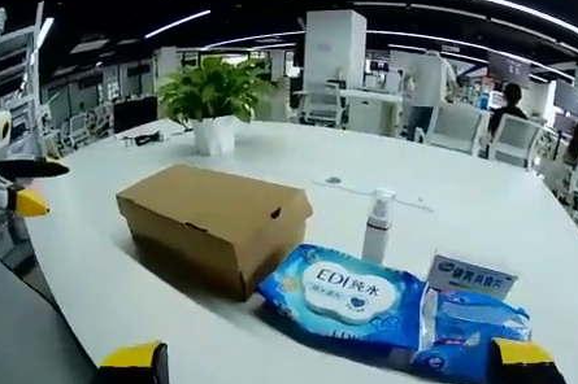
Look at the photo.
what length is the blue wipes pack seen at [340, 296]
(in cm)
17.6 cm
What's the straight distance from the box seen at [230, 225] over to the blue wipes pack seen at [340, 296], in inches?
5.9 in
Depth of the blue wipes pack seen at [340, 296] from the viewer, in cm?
29.5 cm
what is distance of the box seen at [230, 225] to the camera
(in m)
0.306 m
